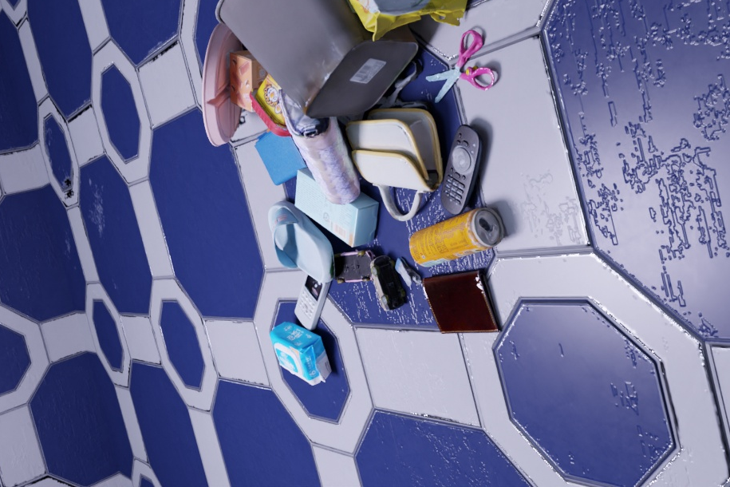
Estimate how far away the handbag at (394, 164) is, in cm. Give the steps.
Edge pixels: (396, 107), (397, 220)
True span ≈ 17.1 cm
Apparent span = √((397 - 396)² + (220 - 107)²) = 113 px
Focal length ≈ 730 px
Distance from the camera = focal length × true span / apparent span = 730 × 17.1 / 113 = 110.5 cm
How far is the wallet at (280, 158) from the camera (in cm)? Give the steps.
Edge pixels: (268, 131), (292, 179)
True span ≈ 10.0 cm
Apparent span = √((292 - 268)² + (179 - 131)²) = 54 px
Distance from the camera = focal length × true span / apparent span = 730 × 10.0 / 54 = 135.2 cm
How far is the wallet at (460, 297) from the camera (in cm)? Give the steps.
Edge pixels: (423, 280), (498, 330)
True span ≈ 13.6 cm
Apparent span = √((498 - 423)² + (330 - 280)²) = 90 px
Distance from the camera = focal length × true span / apparent span = 730 × 13.6 / 90 = 110.3 cm
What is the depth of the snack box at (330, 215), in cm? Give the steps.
Edge pixels: (295, 191), (376, 227)
True span ≈ 15.5 cm
Apparent span = √((376 - 295)² + (227 - 191)²) = 89 px
Distance from the camera = focal length × true span / apparent span = 730 × 15.5 / 89 = 127.1 cm
